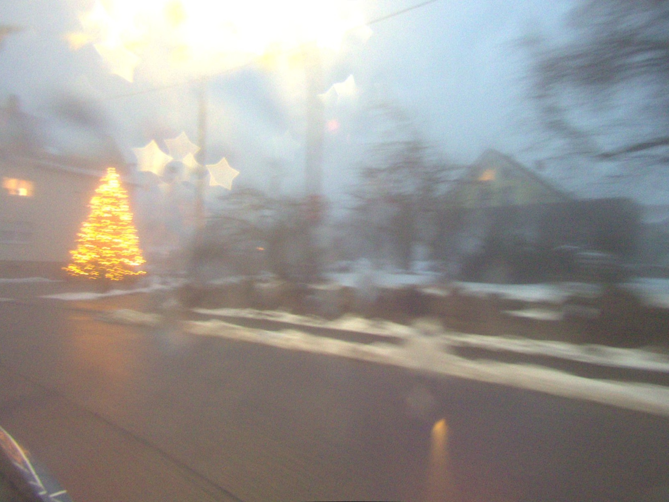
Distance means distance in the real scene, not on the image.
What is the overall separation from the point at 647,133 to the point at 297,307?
8903mm

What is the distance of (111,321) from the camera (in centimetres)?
1020

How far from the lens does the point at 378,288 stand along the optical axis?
8.42 m

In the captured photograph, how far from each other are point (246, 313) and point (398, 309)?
14.3 feet

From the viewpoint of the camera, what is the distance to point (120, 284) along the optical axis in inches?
704

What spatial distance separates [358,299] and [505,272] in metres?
6.16

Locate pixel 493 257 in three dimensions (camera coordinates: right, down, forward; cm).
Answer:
(518, 22, 1332)

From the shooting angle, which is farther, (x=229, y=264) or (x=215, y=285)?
(x=229, y=264)

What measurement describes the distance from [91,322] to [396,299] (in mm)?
7422

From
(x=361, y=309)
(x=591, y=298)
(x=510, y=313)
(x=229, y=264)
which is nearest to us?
(x=591, y=298)

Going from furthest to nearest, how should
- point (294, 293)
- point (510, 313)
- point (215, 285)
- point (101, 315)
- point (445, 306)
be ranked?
point (215, 285) > point (101, 315) > point (294, 293) > point (445, 306) > point (510, 313)

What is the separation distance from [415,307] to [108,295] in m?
13.9

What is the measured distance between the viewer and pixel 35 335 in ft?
26.7

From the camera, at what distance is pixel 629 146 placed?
29.4 feet

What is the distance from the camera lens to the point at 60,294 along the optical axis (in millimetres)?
18422

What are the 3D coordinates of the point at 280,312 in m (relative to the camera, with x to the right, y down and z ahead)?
(-1.29, 1.44, 10.11)

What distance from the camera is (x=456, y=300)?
24.0 ft

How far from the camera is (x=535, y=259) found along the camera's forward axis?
12.3 m

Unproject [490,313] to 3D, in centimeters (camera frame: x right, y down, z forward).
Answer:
(258, 100, 676)

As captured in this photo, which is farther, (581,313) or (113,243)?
(113,243)

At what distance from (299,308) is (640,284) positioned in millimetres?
6641

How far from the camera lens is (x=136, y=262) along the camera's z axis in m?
19.6

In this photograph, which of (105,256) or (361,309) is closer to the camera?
(361,309)
